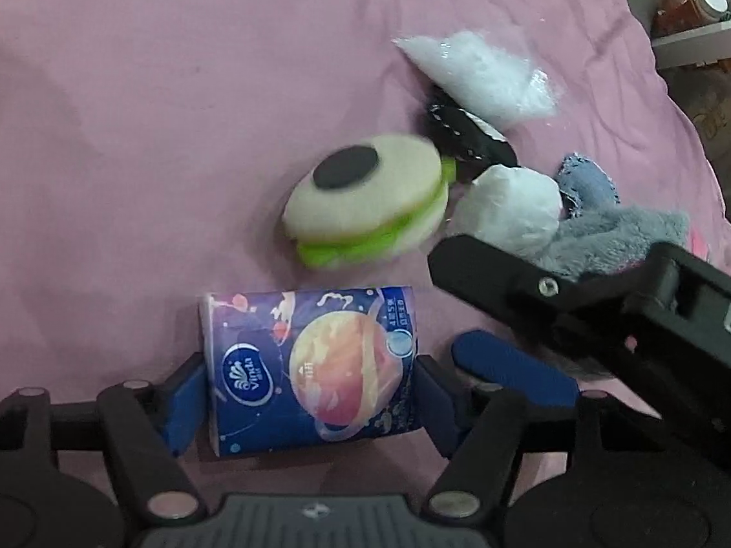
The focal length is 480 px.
[request] A horizontal line sweeps up the photo from the bottom edge. Which of the burger plush or the blue tissue pack does it touch first?
1) the burger plush 2) the blue tissue pack
[reply] 2
[request] When a scanner sweeps this picture from top to bottom, does it reach the burger plush later than the blue tissue pack?
1) no 2) yes
[reply] 1
